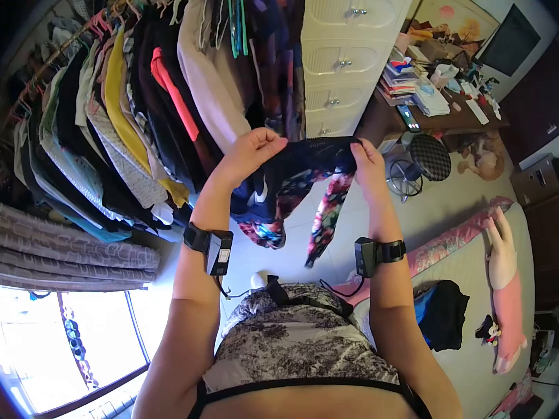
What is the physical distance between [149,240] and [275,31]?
1.431 m

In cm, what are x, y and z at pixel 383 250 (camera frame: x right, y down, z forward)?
(18.2, 7.1, 34.0)

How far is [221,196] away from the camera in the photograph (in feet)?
1.074

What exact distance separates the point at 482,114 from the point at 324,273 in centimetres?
162.6

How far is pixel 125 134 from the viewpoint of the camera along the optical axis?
41.7cm

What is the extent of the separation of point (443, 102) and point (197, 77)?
1.183 metres

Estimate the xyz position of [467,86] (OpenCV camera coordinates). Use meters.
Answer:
(1.292, -0.881, 0.877)

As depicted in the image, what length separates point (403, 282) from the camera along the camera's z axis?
0.323 metres

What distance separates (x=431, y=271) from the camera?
786mm

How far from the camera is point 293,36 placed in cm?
43.5

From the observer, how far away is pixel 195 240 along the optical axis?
0.309 m

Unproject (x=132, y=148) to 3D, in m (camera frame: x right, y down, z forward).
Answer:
(-0.393, -0.164, 0.462)

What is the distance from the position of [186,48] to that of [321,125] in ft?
3.034

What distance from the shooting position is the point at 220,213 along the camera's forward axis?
33.6cm

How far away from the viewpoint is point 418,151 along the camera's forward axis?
1.052 meters

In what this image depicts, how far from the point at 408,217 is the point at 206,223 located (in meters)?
1.501

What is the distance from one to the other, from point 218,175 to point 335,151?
212mm

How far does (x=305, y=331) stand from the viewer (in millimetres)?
265
